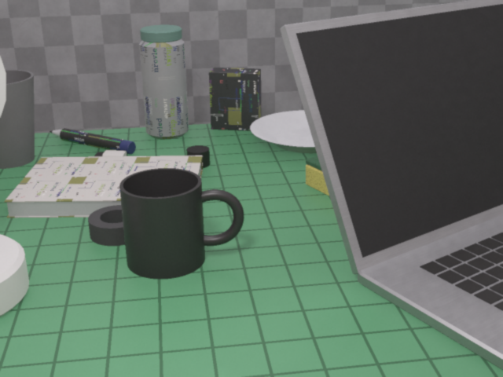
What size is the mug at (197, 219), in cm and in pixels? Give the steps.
Real size ≈ 10.5 cm
Edges: (124, 227), (243, 215)
Apparent size = √((243 - 124)² + (227 - 215)²) = 120 px
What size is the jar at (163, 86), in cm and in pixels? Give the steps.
Real size ≈ 15.3 cm
Edges: (160, 25), (166, 139)
Apparent size = √((166 - 160)² + (139 - 25)²) = 114 px
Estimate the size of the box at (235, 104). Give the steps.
Real size ≈ 8.7 cm
Edges: (235, 68), (235, 129)
Apparent size = 129 - 68 = 61 px
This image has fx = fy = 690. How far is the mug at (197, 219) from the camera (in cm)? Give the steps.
Distance from the camera = focal length × real size / apparent size = 690 × 10.5 / 120 = 60.4 cm
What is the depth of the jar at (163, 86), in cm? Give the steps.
Distance from the camera = focal length × real size / apparent size = 690 × 15.3 / 114 = 92.6 cm
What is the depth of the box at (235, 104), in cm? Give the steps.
Distance from the camera = focal length × real size / apparent size = 690 × 8.7 / 61 = 98.4 cm
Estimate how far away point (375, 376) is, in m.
0.473
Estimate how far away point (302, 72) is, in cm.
58.9
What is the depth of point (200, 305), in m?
0.559
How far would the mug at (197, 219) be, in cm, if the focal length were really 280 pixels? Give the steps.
Distance from the camera = focal length × real size / apparent size = 280 × 10.5 / 120 = 24.5 cm
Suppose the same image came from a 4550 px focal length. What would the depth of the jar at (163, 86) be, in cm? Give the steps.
Distance from the camera = focal length × real size / apparent size = 4550 × 15.3 / 114 = 610.7 cm
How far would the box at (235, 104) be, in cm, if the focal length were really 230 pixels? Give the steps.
Distance from the camera = focal length × real size / apparent size = 230 × 8.7 / 61 = 32.8 cm
